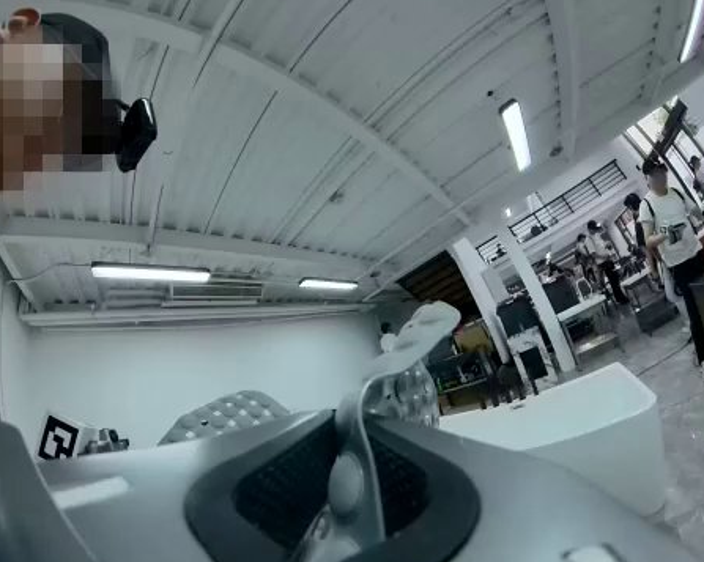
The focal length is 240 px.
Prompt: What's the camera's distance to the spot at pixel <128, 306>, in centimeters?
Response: About 224.0 cm from the camera.

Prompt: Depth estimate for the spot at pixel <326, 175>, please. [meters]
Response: It's 2.176 m away.

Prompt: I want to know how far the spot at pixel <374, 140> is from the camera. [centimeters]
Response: Roughly 175.8 cm.

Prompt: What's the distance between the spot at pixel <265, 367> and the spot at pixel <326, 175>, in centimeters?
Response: About 260.4 cm, straight-line.

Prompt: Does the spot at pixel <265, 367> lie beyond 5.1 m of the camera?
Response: No

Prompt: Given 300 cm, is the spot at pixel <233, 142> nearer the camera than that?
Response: Yes

